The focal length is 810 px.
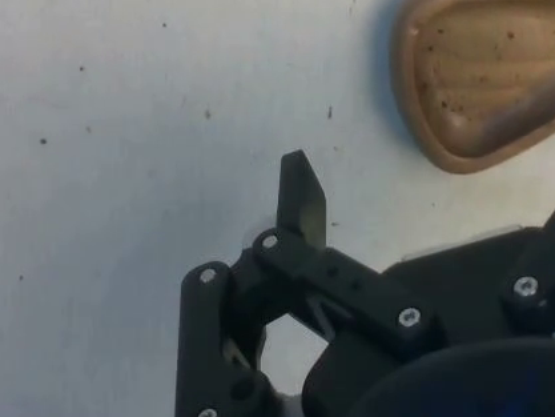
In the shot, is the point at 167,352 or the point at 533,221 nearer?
the point at 533,221

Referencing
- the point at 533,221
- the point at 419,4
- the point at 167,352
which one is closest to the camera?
the point at 419,4

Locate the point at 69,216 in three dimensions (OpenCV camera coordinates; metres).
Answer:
(-0.088, 0.004, 0.354)

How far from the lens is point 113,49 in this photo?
1.049 ft

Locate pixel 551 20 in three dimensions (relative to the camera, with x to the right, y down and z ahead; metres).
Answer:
(0.104, -0.072, 0.306)

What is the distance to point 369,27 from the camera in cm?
31.2

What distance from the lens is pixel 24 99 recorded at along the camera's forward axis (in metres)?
0.330

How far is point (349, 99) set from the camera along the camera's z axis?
12.86 inches

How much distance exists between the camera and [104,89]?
1.074 feet

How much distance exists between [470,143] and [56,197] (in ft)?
0.573

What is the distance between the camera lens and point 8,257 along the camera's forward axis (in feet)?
1.197

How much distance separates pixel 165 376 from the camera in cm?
39.5

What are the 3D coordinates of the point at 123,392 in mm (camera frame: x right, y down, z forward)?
(-75, 90, 400)

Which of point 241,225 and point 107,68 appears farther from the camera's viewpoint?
point 241,225

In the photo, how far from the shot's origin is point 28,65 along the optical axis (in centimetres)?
32.4

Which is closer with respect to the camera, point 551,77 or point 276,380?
point 551,77

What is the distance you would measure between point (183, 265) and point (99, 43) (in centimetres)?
10.3

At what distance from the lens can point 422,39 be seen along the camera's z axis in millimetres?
311

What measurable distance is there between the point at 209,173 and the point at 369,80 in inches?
3.05

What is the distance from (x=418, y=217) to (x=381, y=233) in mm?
18

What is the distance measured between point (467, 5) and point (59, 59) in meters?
0.157

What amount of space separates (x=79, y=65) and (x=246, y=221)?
93mm

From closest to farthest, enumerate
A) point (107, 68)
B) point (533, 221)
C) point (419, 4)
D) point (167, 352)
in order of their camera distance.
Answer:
point (419, 4) → point (107, 68) → point (533, 221) → point (167, 352)
